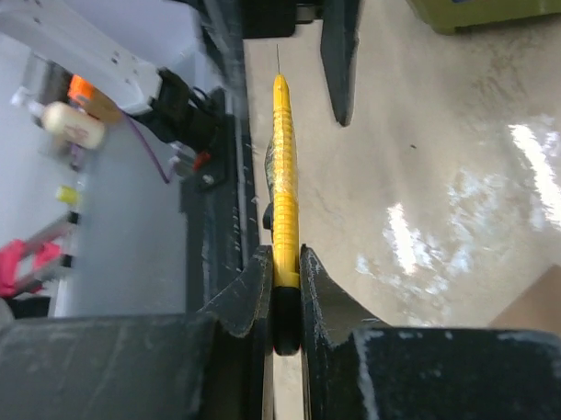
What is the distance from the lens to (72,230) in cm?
90.0

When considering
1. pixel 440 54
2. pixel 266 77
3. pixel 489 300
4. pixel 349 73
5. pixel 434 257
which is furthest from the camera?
pixel 266 77

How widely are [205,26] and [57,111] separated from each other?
0.827 metres

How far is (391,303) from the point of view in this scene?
0.365m

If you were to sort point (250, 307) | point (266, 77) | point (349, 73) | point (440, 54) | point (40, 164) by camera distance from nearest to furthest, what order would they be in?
point (250, 307)
point (349, 73)
point (440, 54)
point (266, 77)
point (40, 164)

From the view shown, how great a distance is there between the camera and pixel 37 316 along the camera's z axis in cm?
88.5

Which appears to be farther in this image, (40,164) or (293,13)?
(40,164)

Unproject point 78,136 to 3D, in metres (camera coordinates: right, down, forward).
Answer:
(-0.501, -0.183, 0.907)

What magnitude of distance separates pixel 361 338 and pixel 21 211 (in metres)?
1.231

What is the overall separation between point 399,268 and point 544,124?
191 millimetres

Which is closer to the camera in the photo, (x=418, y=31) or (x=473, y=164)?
(x=473, y=164)

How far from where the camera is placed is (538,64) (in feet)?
1.120

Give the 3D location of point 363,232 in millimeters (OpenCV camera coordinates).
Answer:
(95, 26, 408)

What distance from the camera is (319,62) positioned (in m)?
0.534

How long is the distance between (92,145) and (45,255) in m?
0.298

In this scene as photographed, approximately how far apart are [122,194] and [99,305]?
234 millimetres

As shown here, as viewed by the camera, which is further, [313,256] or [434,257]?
[434,257]

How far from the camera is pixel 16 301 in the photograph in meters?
0.910

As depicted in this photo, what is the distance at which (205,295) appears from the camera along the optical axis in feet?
1.739

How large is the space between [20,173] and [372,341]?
128.8cm

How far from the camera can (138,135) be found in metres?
0.830

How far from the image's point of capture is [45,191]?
107.7 cm

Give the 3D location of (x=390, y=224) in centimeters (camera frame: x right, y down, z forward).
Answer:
(12.0, 1.6, 39.1)
